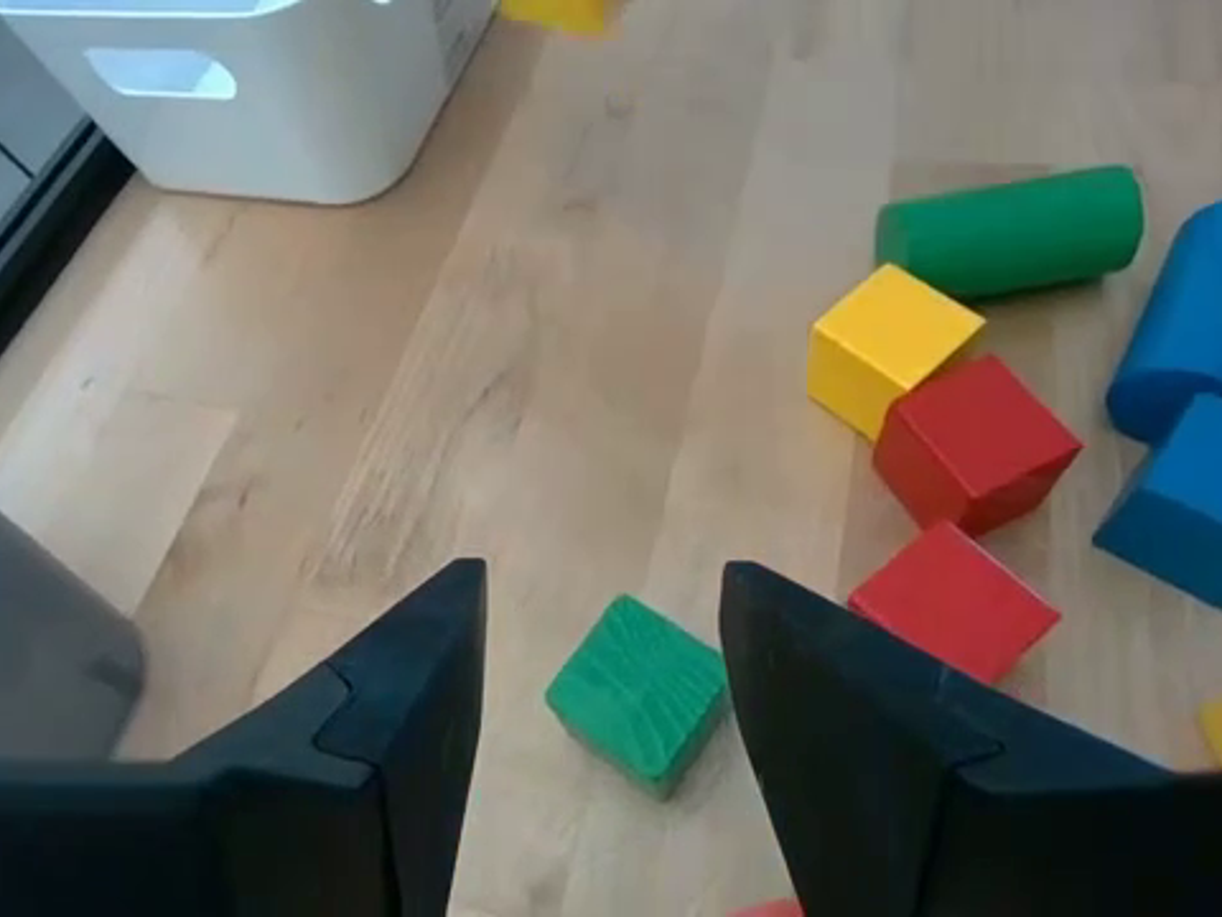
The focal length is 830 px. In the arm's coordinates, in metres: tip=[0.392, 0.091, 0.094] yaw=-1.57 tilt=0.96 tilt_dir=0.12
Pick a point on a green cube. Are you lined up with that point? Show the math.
Green cube: pixel (637, 689)
Spot straight below the gripper: (638, 752)
Gap right in the image ≈ 0.000 m
Gap up in the image ≈ 0.012 m
Image right, in the arm's axes = (cos(yaw), sin(yaw)) = (cos(-1.57), sin(-1.57)) = (0.001, -1.000)
Image up, in the arm's axes = (-sin(yaw), cos(yaw)) = (1.000, 0.001)
Move = gap right * image right + gap up * image up = 0.000 * (0.001, -1.000) + 0.012 * (1.000, 0.001) = (0.012, 0.000) m
Target = tip + move = (0.392, 0.091) + (0.012, 0.000) = (0.404, 0.091) m
Distance to move = sqrt(0.012^2 + 0.000^2) = 0.012 m
Lined up (within 0.02 m)? 0.012 < 0.02, so yes
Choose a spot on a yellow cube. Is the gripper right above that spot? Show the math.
Yellow cube: pixel (892, 345)
Spot straight below the gripper: (638, 752)
Gap right in the image ≈ 0.069 m
Gap up in the image ≈ 0.092 m
Image right, in the arm's axes = (cos(yaw), sin(yaw)) = (cos(-1.57), sin(-1.57)) = (0.001, -1.000)
Image up, in the arm's axes = (-sin(yaw), cos(yaw)) = (1.000, 0.001)
Move = gap right * image right + gap up * image up = 0.069 * (0.001, -1.000) + 0.092 * (1.000, 0.001) = (0.092, -0.069) m
Target = tip + move = (0.392, 0.091) + (0.092, -0.069) = (0.484, 0.022) m
Distance to move = sqrt(0.092^2 + (-0.069)^2) = 0.115 m
Lined up (within 0.02 m)? 0.115 >= 0.02, so no
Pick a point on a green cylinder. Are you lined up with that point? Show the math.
Green cylinder: pixel (1006, 230)
Spot straight below the gripper: (638, 752)
Gap right in the image ≈ 0.107 m
Gap up in the image ≈ 0.129 m
Image right, in the arm's axes = (cos(yaw), sin(yaw)) = (cos(-1.57), sin(-1.57)) = (0.001, -1.000)
Image up, in the arm's axes = (-sin(yaw), cos(yaw)) = (1.000, 0.001)
Move = gap right * image right + gap up * image up = 0.107 * (0.001, -1.000) + 0.129 * (1.000, 0.001) = (0.129, -0.107) m
Target = tip + move = (0.392, 0.091) + (0.129, -0.107) = (0.521, -0.016) m
Distance to move = sqrt(0.129^2 + (-0.107)^2) = 0.168 m
Lined up (within 0.02 m)? 0.168 >= 0.02, so no
